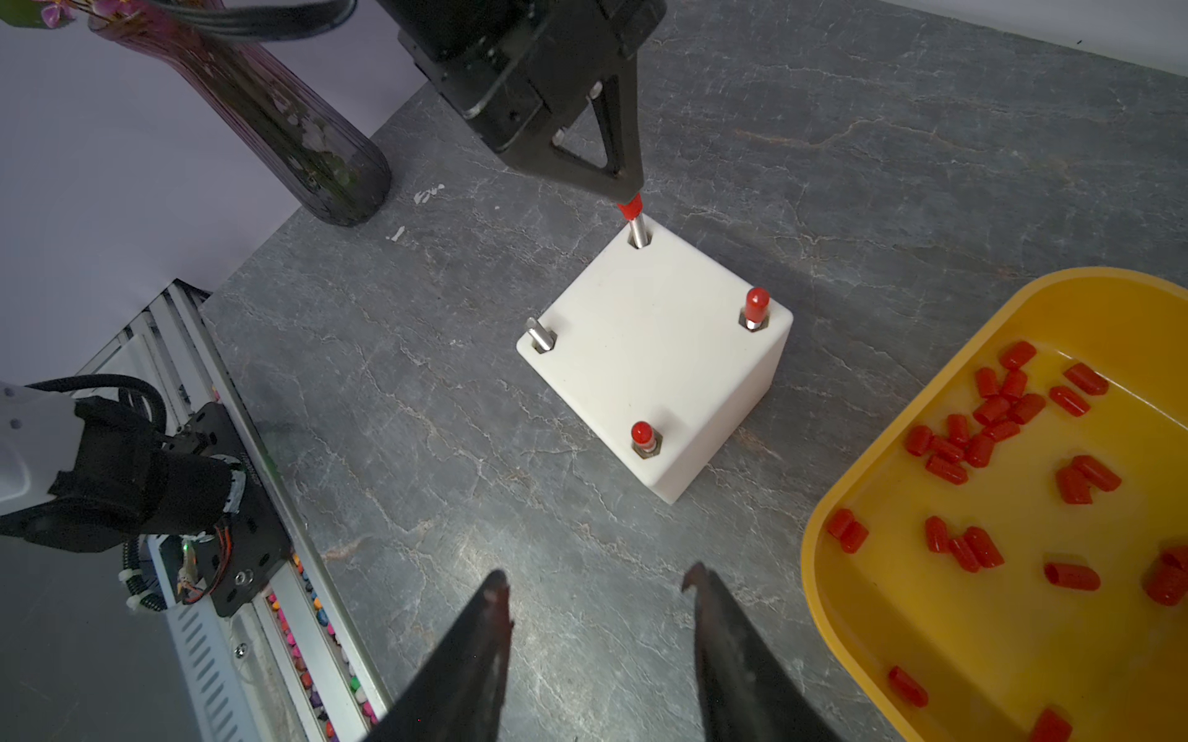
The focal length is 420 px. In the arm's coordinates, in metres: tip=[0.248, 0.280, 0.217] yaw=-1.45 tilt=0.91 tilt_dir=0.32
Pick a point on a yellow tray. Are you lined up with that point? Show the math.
Yellow tray: pixel (830, 514)
Where the gripper would land if it went straight down: (674, 574)
Gap right in the picture ≈ 0.086 m
Gap up in the picture ≈ 0.028 m
Picture right, in the arm's axes = (cos(yaw), sin(yaw)) = (cos(-1.45), sin(-1.45)) = (0.121, -0.993)
Picture up, in the arm's axes = (-sin(yaw), cos(yaw)) = (0.993, 0.121)
Move = gap right * picture right + gap up * picture up = 0.086 * (0.121, -0.993) + 0.028 * (0.993, 0.121) = (0.038, -0.082) m
Target = tip + move = (0.248, 0.280) + (0.038, -0.082) = (0.286, 0.198) m
Distance to move = sqrt(0.038^2 + (-0.082)^2) = 0.090 m
Lined up (within 0.02 m)? 0.090 >= 0.02, so no
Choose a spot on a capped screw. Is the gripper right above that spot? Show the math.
Capped screw: pixel (755, 308)
Where the gripper would land if it went straight down: (674, 574)
Gap right in the picture ≈ 0.055 m
Gap up in the picture ≈ 0.109 m
Picture right, in the arm's axes = (cos(yaw), sin(yaw)) = (cos(-1.45), sin(-1.45)) = (0.121, -0.993)
Picture up, in the arm's axes = (-sin(yaw), cos(yaw)) = (0.993, 0.121)
Move = gap right * picture right + gap up * picture up = 0.055 * (0.121, -0.993) + 0.109 * (0.993, 0.121) = (0.115, -0.041) m
Target = tip + move = (0.248, 0.280) + (0.115, -0.041) = (0.363, 0.239) m
Distance to move = sqrt(0.115^2 + (-0.041)^2) = 0.122 m
Lined up (within 0.02 m)? 0.122 >= 0.02, so no
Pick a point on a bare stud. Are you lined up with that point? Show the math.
Bare stud: pixel (539, 335)
Where the gripper would land if it went straight down: (674, 574)
Gap right in the picture ≈ -0.055 m
Gap up in the picture ≈ 0.110 m
Picture right, in the arm's axes = (cos(yaw), sin(yaw)) = (cos(-1.45), sin(-1.45)) = (0.121, -0.993)
Picture up, in the arm's axes = (-sin(yaw), cos(yaw)) = (0.993, 0.121)
Move = gap right * picture right + gap up * picture up = -0.055 * (0.121, -0.993) + 0.110 * (0.993, 0.121) = (0.103, 0.068) m
Target = tip + move = (0.248, 0.280) + (0.103, 0.068) = (0.351, 0.348) m
Distance to move = sqrt(0.103^2 + 0.068^2) = 0.123 m
Lined up (within 0.02 m)? 0.123 >= 0.02, so no
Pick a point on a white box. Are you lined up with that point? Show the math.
White box: pixel (656, 347)
Where the gripper would land if it went straight down: (674, 574)
Gap right in the picture ≈ 0.006 m (measured parallel to the ground, though from here the point appears left of the landing spot)
Gap up in the picture ≈ 0.102 m
Picture right, in the arm's axes = (cos(yaw), sin(yaw)) = (cos(-1.45), sin(-1.45)) = (0.121, -0.993)
Picture up, in the arm's axes = (-sin(yaw), cos(yaw)) = (0.993, 0.121)
Move = gap right * picture right + gap up * picture up = 0.006 * (0.121, -0.993) + 0.102 * (0.993, 0.121) = (0.102, 0.006) m
Target = tip + move = (0.248, 0.280) + (0.102, 0.006) = (0.350, 0.286) m
Distance to move = sqrt(0.102^2 + 0.006^2) = 0.102 m
Lined up (within 0.02 m)? 0.102 >= 0.02, so no
